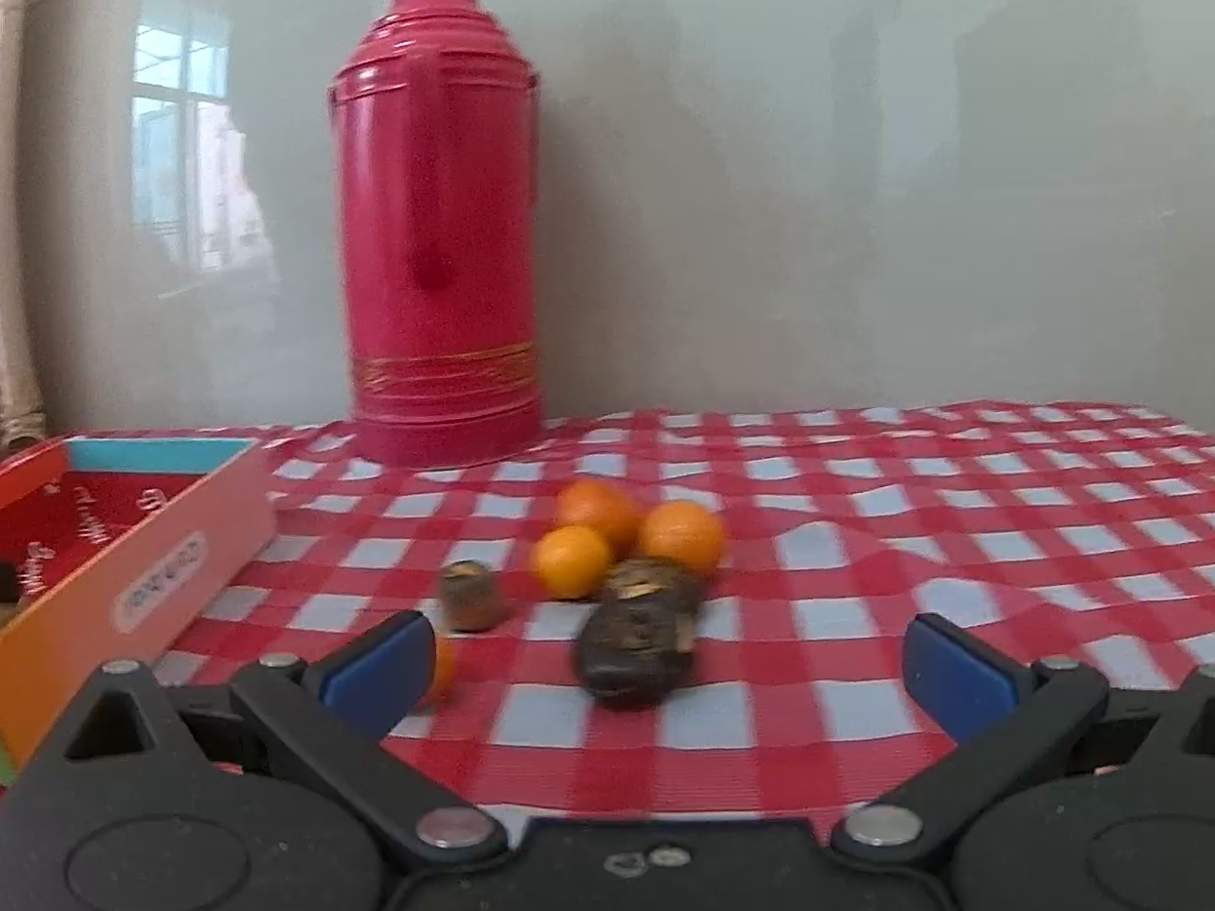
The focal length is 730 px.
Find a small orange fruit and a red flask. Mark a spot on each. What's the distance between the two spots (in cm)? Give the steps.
Small orange fruit: pixel (572, 558), depth ≈ 30.5 cm
Red flask: pixel (431, 99), depth ≈ 39.6 cm
Difference across the image ≈ 28.3 cm
Depth difference = 39.6 - 30.5 = 9.1 cm
Total distance = √(difference across the image² + depth difference²) = √(28.3² + 9.1²) = 29.7 cm
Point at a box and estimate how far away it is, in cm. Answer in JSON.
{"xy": [84, 517], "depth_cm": 35.5}
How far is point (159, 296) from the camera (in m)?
0.585
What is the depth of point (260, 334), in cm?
59.9
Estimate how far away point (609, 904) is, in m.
0.048
